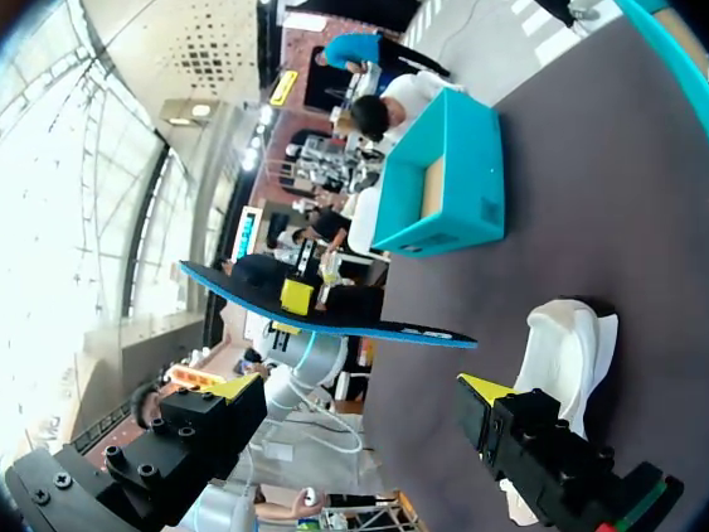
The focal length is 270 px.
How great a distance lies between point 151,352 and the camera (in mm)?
4544

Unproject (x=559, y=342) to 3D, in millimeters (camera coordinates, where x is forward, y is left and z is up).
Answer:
(195, -202, -71)

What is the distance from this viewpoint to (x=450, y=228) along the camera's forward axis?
44.2cm

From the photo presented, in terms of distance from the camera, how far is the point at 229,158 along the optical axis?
5978 millimetres

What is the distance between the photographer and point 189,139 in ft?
16.372

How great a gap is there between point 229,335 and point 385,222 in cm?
696.5

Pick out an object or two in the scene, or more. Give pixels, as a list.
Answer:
- insole (317, 317)

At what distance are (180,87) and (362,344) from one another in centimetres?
651.2

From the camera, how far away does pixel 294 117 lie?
19.598 ft

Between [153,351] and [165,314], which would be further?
[165,314]

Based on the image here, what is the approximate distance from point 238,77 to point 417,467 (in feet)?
22.992

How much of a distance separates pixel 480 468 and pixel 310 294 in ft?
1.349

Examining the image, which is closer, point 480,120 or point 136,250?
point 480,120

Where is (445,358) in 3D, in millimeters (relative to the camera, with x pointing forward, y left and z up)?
(527, -196, -199)

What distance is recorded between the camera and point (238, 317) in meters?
6.592

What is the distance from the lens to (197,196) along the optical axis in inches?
224.53

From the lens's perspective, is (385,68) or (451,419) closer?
(451,419)

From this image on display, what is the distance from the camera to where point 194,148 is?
5188mm
